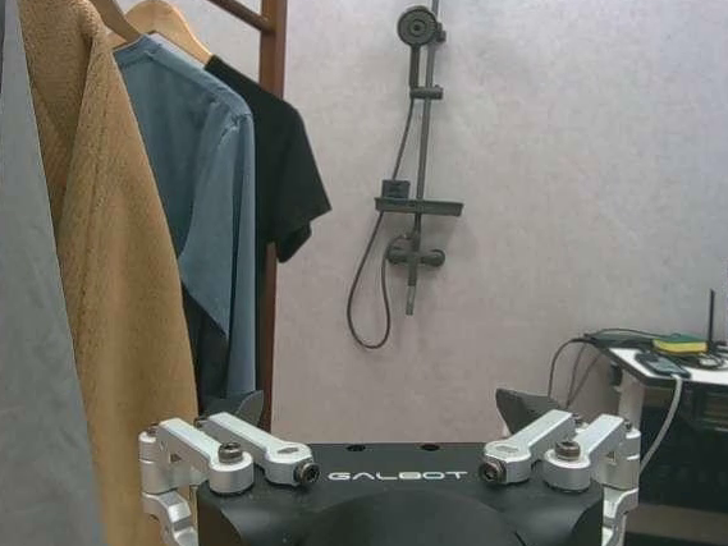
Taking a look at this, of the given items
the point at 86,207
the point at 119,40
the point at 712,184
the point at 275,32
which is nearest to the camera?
the point at 86,207

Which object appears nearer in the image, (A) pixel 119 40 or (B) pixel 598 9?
(A) pixel 119 40

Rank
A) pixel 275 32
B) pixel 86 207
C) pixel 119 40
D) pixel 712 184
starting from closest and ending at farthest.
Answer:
pixel 86 207 < pixel 119 40 < pixel 275 32 < pixel 712 184

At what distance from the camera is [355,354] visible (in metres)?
1.803

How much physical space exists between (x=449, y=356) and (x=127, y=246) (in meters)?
1.464

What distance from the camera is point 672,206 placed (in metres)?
1.624

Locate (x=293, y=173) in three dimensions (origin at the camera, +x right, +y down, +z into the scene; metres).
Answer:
(-0.105, -0.148, 0.750)

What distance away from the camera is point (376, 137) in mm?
1729

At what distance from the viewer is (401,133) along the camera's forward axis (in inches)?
67.61

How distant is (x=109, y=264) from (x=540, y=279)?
1.520 meters

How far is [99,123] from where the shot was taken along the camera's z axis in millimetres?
406

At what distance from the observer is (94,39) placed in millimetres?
412

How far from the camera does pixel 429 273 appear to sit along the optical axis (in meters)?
1.745

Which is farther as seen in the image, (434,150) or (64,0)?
(434,150)

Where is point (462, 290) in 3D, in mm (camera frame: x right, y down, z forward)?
(337, 62, 1736)

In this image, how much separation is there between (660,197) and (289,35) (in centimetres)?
134.1

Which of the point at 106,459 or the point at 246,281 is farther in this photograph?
the point at 246,281

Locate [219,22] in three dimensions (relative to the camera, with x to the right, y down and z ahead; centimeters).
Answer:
(-50.4, -87.4, 175.8)

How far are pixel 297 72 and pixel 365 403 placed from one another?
1.190m

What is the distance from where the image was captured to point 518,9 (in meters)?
1.635

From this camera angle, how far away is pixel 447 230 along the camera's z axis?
1725 mm

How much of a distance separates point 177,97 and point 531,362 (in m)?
1.450

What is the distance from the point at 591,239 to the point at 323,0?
3.946ft
